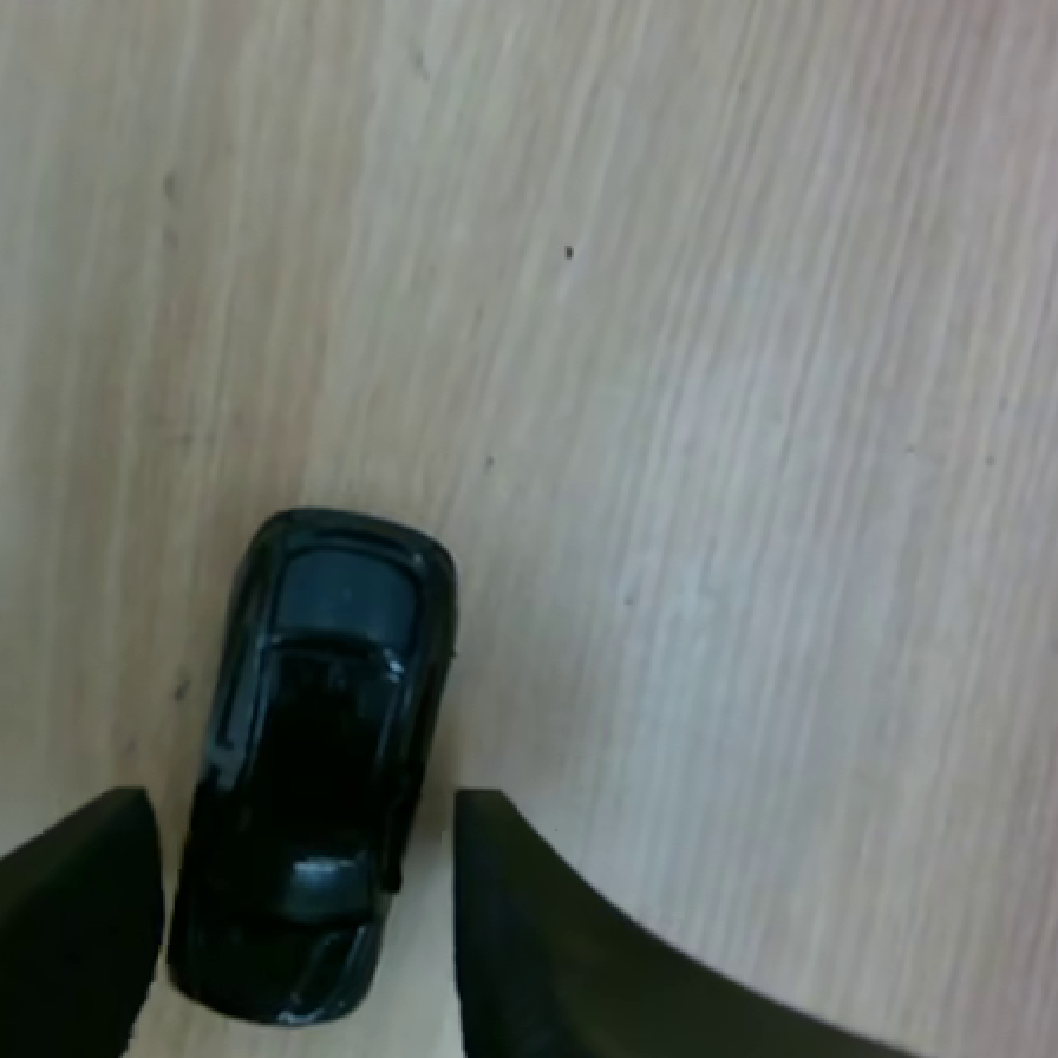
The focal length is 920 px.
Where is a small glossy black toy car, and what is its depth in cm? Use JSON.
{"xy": [343, 601], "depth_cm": 10.8}
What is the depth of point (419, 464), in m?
0.125
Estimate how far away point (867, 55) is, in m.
0.123
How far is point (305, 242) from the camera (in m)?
0.120
